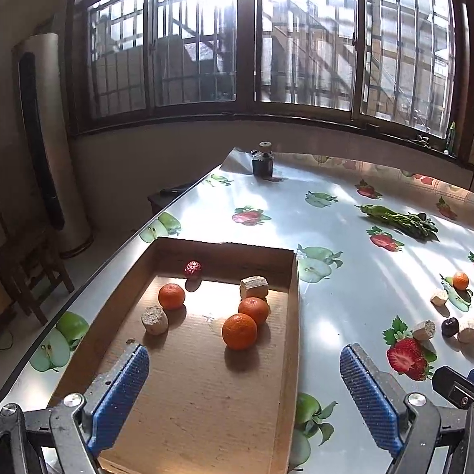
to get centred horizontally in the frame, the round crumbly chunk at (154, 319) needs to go right.
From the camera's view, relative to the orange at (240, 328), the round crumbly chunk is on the left.
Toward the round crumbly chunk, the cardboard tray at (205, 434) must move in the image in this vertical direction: up.
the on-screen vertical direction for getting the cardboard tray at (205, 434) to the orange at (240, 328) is up
